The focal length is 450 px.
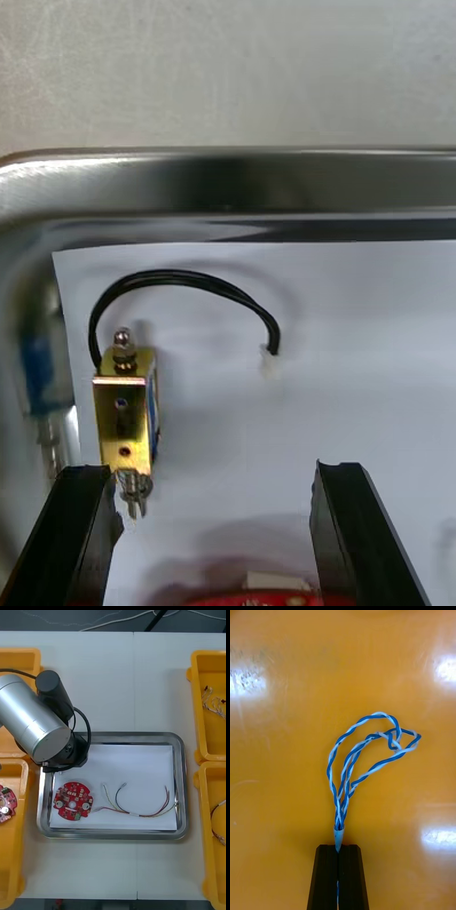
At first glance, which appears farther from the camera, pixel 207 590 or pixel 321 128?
pixel 207 590

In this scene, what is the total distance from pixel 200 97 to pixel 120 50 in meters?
0.020

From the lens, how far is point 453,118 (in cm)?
10.7

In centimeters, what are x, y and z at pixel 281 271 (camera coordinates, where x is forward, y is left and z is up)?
(11.6, -1.4, 0.8)

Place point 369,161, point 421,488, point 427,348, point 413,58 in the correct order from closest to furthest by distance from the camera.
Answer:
point 369,161, point 413,58, point 427,348, point 421,488

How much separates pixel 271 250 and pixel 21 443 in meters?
0.080

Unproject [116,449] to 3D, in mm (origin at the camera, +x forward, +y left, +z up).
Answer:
(116, 28, -37)

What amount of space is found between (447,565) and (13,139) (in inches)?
7.58

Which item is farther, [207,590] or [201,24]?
[207,590]

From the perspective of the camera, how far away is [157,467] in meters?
0.137

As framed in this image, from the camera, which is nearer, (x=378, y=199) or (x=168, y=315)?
(x=378, y=199)

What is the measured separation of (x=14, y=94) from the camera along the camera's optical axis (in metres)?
0.096

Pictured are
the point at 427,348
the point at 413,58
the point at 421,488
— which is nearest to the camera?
the point at 413,58

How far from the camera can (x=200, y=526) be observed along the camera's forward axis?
14.7 centimetres

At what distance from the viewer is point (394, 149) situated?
8.0 cm

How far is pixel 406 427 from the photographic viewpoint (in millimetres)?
140

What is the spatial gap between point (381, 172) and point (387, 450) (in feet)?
0.312

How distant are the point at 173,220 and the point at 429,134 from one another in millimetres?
70

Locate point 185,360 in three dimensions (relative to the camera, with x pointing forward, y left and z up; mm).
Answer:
(124, 11, -16)

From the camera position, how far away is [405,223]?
0.369ft

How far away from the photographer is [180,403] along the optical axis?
129 mm

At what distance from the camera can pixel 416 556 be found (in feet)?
0.533

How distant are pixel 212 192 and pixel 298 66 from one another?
0.044 meters
